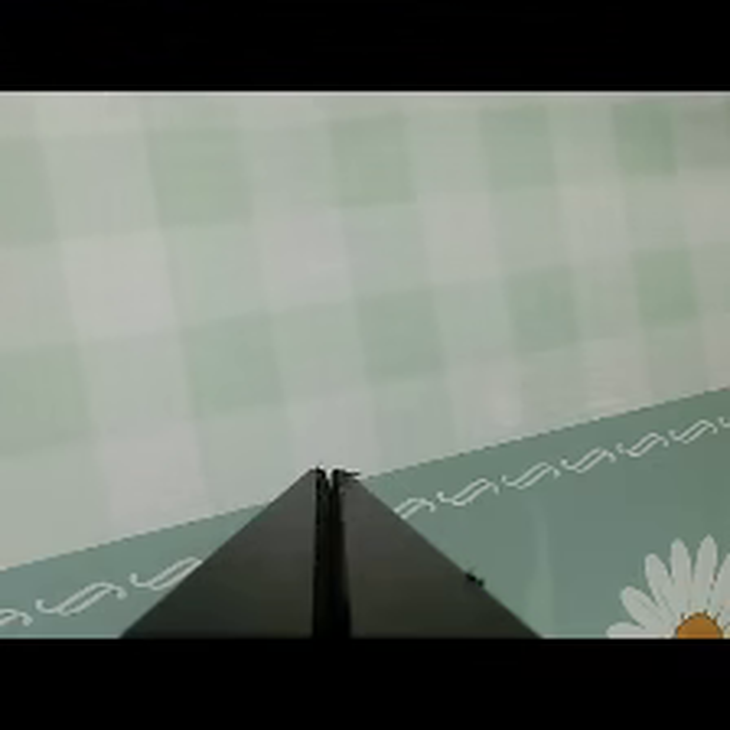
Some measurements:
* **the spot at <34, 350> camera depth:** 0.297m
* **the spot at <669, 350> camera depth:** 0.416m
* **the spot at <672, 399> camera depth:** 0.417m
